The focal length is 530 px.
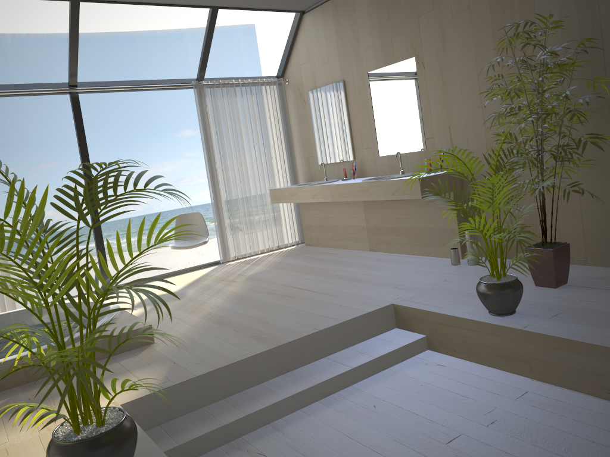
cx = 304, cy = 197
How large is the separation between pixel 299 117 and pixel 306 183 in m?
0.91

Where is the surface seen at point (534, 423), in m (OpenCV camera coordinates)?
(1.02, 1.01, 2.35)

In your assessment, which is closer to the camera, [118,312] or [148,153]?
[118,312]

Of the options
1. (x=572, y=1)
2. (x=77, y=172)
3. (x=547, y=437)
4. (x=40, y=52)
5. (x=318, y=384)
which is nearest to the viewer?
(x=77, y=172)

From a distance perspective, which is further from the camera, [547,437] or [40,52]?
[40,52]

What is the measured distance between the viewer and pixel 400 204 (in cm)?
510

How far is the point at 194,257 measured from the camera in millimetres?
16138

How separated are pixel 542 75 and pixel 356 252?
279 centimetres

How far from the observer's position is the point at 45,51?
1447cm

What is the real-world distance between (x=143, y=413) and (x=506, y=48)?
10.3 ft

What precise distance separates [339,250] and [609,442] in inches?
152

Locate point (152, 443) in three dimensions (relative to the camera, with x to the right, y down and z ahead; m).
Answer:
(-0.62, 1.00, 2.13)

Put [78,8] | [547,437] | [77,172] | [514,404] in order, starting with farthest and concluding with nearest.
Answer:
[78,8] > [514,404] > [547,437] > [77,172]

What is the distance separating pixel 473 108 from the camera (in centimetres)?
441

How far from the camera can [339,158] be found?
5.93 meters

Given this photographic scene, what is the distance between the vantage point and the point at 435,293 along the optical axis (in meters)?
3.67

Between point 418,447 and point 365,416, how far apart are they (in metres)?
0.39

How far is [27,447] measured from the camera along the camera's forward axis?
225cm

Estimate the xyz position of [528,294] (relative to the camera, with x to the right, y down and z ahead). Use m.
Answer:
(1.42, 0.62, 3.35)

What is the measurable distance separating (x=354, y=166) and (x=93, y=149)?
11.4 meters

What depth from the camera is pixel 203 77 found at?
19.7ft

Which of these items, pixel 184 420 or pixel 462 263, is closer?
pixel 184 420

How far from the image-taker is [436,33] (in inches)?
181
